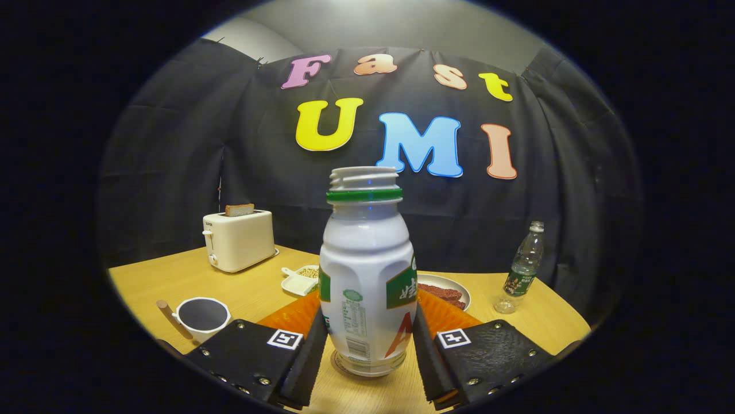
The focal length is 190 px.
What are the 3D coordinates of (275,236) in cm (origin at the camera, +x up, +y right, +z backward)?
(-12.1, -46.1, -80.7)

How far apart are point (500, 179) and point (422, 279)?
588mm

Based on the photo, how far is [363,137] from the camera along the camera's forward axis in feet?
2.373

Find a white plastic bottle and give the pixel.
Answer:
(367, 276)

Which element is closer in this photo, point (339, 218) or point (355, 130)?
point (339, 218)

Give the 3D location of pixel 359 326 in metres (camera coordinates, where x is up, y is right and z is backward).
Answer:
(-0.070, -0.007, -0.086)

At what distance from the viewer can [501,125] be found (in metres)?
0.634

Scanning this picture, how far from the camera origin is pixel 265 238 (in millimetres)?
525

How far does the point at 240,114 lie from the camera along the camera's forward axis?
815mm

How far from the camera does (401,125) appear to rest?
2.286 ft

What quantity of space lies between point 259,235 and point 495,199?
0.886 metres

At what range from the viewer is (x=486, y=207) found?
2.206 feet

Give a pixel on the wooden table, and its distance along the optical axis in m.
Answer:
[258,287], 0.352 m

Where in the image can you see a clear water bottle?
[522,270]

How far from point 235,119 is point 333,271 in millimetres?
1359

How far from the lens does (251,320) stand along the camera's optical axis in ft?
0.747

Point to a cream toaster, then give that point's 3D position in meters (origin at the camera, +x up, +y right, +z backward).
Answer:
(238,238), at (-0.075, -0.358, -0.406)

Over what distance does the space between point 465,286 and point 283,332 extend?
1.615ft

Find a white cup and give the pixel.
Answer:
(202, 316)

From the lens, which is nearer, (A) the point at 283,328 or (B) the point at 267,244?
(A) the point at 283,328

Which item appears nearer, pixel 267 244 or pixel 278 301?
pixel 278 301

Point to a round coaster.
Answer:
(339, 363)

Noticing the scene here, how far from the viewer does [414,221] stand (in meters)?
0.718
